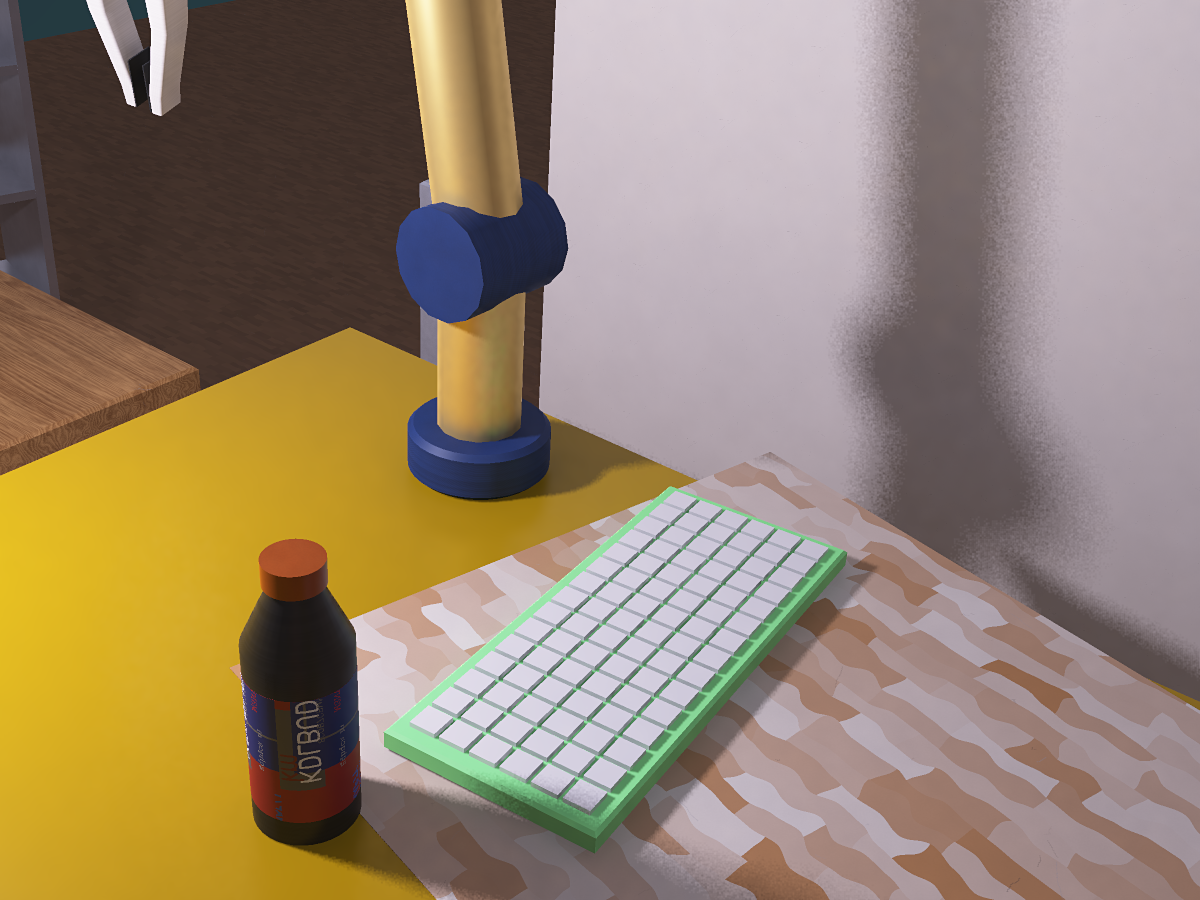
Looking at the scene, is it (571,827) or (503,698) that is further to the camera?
(503,698)

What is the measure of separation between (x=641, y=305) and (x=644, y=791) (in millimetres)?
672

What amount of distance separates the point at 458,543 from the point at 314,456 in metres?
0.146

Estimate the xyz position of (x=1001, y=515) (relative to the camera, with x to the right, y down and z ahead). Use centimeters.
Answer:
(32.5, 5.3, 118.4)

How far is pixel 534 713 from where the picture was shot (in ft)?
2.523

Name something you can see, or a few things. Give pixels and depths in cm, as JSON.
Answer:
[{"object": "bottle", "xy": [300, 700], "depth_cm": 65.7}]

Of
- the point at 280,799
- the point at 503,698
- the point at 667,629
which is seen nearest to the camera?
the point at 280,799

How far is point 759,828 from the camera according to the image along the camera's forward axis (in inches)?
28.75

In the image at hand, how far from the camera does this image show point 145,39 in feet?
16.957

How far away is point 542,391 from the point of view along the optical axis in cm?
146.2

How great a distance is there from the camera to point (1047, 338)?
1101 mm

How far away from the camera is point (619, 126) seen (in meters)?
1.277

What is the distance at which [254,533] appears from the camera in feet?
3.045

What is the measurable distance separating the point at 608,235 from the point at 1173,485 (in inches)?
21.03

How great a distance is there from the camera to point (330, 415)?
106.3 cm

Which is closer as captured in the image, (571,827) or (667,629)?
(571,827)

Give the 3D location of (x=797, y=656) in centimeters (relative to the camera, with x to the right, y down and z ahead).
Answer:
(11.5, 12.0, 85.1)

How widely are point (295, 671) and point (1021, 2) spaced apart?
27.52 inches
